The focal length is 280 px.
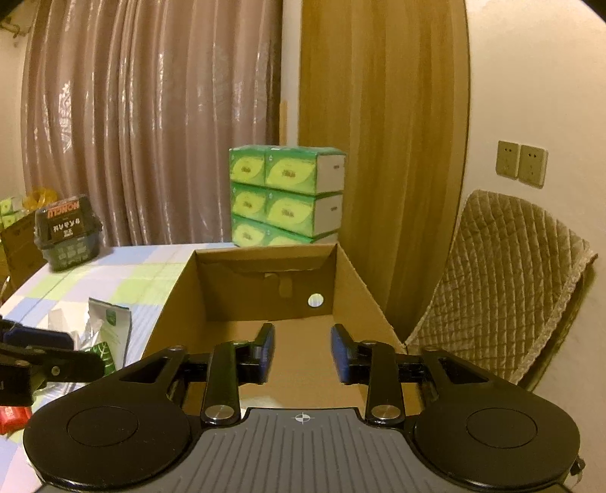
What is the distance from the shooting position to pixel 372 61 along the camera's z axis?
0.563 metres

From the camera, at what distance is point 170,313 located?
25.1cm

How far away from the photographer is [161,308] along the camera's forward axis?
466 mm

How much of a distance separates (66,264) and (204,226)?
1.028 metres

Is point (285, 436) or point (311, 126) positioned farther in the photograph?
point (311, 126)

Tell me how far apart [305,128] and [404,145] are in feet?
0.877

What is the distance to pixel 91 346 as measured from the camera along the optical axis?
0.978 ft

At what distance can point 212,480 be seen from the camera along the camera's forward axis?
3.7cm

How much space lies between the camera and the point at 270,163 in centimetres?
54.3

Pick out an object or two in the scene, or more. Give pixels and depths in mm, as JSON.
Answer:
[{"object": "cardboard box", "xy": [352, 288], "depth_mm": 342}]

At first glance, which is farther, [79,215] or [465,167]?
[465,167]

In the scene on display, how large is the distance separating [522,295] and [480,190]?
1.004 feet

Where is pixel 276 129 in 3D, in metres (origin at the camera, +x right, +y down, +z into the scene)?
(-0.129, -0.692, 1.353)

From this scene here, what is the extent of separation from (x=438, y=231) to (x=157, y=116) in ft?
4.694

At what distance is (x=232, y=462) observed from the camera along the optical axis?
0.137 feet

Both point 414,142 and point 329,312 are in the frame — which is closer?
point 329,312

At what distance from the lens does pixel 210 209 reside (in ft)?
4.990

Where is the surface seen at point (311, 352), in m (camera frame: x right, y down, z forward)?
(0.014, 0.125, 0.386)
